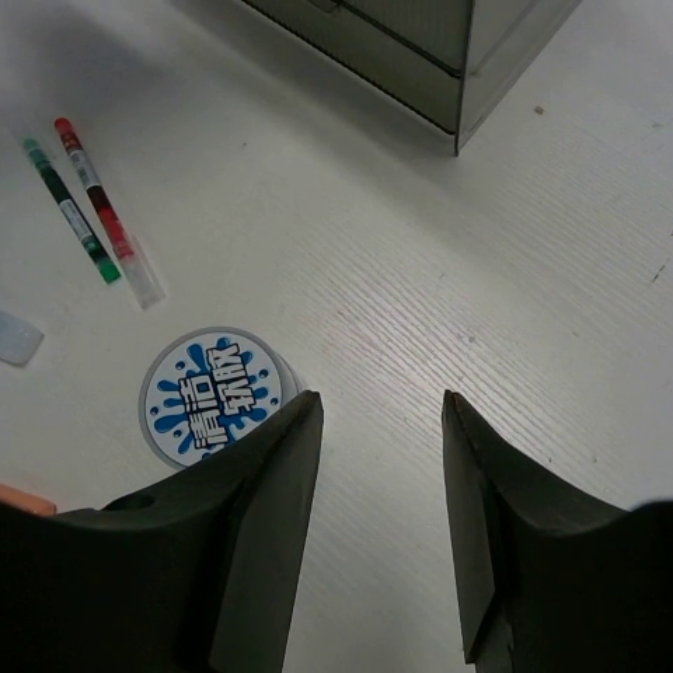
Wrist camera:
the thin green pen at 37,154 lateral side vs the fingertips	Left
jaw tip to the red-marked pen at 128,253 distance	237 millimeters
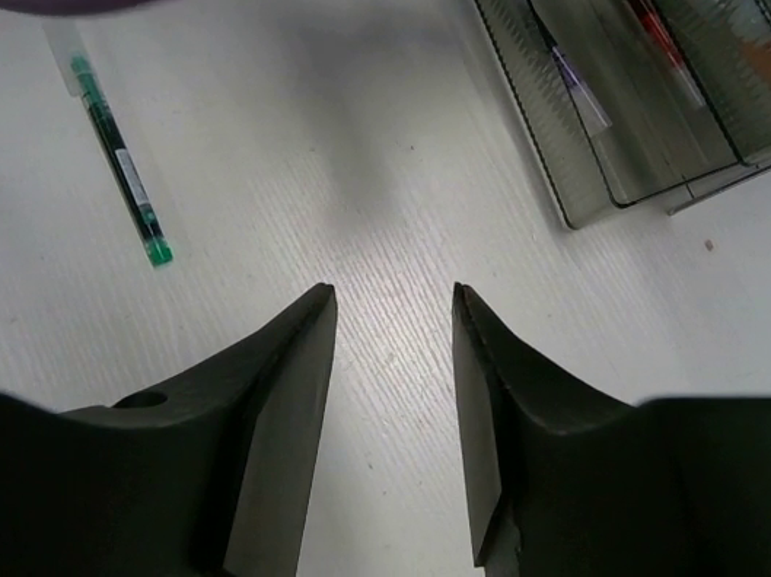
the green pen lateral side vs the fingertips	Left
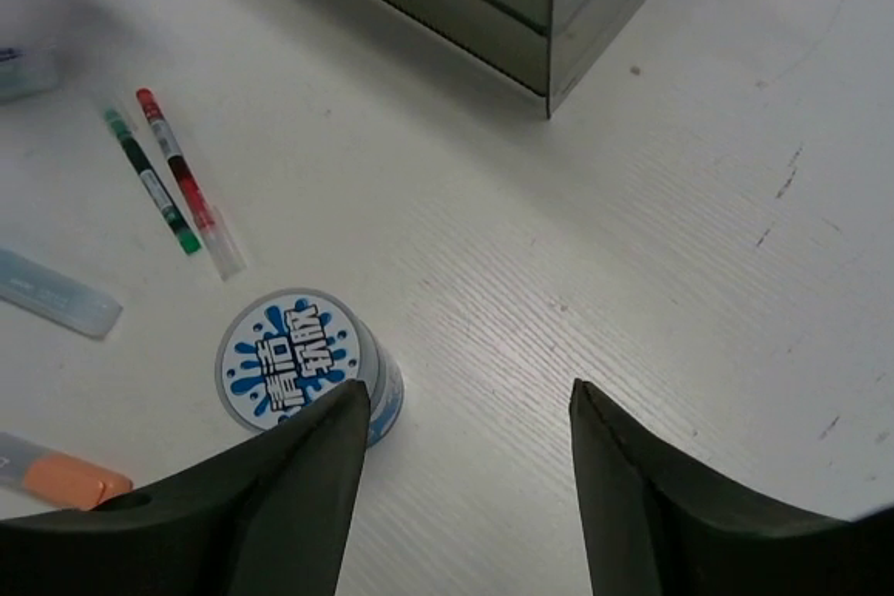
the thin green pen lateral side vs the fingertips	Left
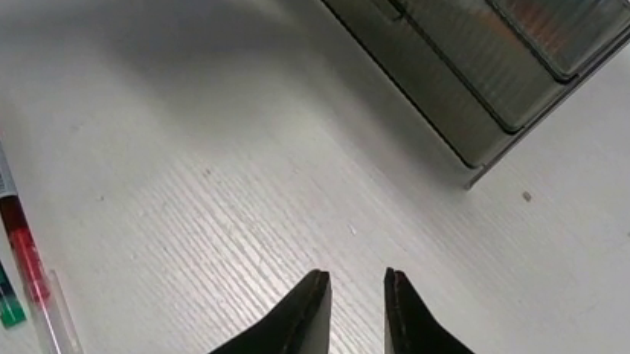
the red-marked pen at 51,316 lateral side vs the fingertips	Left
